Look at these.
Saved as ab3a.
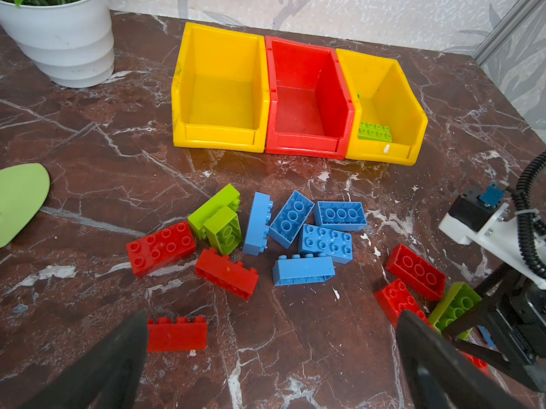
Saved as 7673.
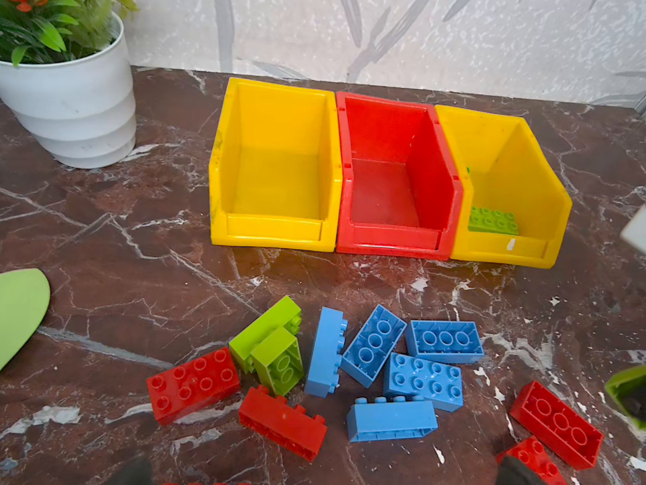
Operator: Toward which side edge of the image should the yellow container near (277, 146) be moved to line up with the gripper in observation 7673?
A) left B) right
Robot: B)
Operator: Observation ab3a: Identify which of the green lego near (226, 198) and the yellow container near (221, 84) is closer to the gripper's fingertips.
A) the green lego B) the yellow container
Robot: A)
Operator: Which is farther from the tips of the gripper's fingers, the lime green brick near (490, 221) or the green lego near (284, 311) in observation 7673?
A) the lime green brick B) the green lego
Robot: A)
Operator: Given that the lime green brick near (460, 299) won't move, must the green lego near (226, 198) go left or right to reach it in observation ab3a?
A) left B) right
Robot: B)
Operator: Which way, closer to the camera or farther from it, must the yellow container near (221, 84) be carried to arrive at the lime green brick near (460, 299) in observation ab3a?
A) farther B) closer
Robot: B)
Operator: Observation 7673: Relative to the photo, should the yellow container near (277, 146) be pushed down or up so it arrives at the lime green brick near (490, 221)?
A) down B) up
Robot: A)
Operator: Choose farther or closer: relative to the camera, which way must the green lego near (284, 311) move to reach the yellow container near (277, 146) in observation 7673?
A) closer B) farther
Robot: B)
